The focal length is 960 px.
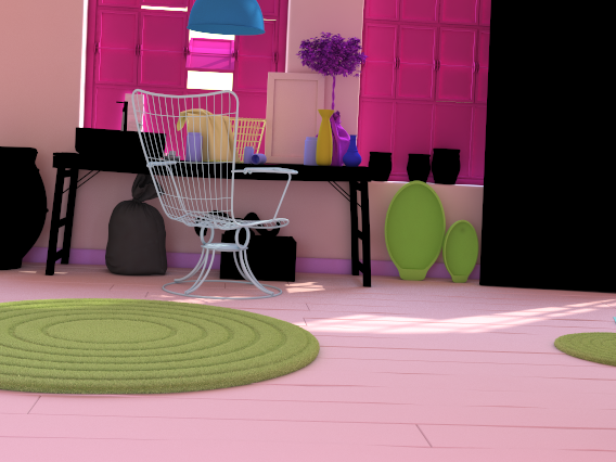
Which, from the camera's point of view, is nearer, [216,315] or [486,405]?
[486,405]

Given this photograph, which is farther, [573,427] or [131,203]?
[131,203]

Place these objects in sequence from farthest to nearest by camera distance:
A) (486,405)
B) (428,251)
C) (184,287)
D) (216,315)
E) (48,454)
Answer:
(428,251)
(184,287)
(216,315)
(486,405)
(48,454)

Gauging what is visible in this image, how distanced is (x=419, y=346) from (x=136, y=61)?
365cm

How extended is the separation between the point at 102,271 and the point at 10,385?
3.30m

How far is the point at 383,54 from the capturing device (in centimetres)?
736

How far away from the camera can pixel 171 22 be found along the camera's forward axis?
720 centimetres

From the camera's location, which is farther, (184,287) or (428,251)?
(428,251)

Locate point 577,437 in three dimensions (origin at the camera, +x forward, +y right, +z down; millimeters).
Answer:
(3228, 894, 684)

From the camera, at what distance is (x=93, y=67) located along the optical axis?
7.18 m

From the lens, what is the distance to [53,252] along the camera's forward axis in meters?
6.39

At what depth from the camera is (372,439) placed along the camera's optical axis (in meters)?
3.09

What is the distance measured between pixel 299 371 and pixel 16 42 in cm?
409

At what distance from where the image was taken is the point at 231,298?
5765 mm

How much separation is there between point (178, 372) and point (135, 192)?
10.3 feet

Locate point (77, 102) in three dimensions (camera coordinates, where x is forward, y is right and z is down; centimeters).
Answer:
(698, -168, -94)

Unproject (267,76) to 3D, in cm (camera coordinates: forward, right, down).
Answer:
(729, -31, -118)

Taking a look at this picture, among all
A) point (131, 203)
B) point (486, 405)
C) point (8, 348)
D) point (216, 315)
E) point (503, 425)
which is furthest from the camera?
point (131, 203)

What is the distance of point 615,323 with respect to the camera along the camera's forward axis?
5592 millimetres

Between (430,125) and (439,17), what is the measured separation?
2.72 ft

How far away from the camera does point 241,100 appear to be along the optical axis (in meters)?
7.30

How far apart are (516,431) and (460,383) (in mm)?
654

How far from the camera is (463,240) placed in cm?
717
